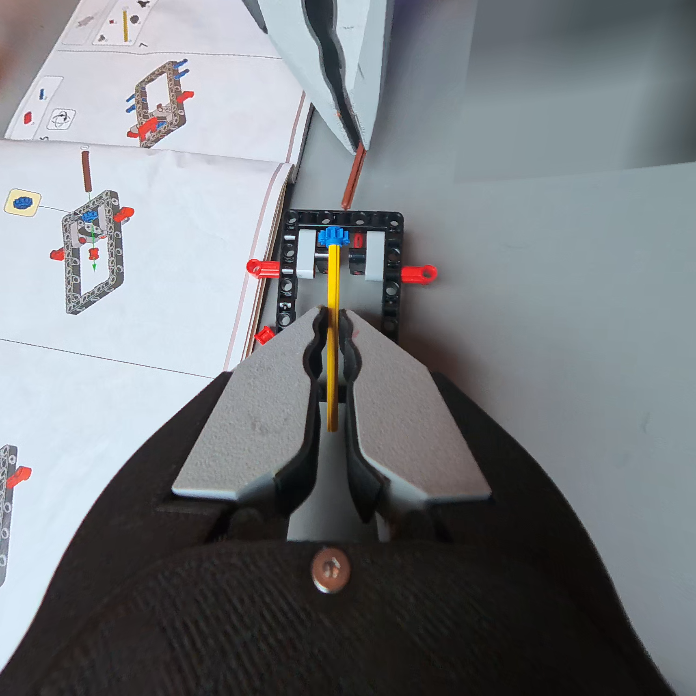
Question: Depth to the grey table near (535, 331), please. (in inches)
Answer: 6.4 inches

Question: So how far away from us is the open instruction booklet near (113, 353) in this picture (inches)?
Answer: 6.2 inches

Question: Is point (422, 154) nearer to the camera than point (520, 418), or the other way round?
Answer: Point (520, 418)

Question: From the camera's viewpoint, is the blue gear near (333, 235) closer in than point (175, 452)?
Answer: No

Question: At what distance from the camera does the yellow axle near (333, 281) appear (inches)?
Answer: 5.6 inches

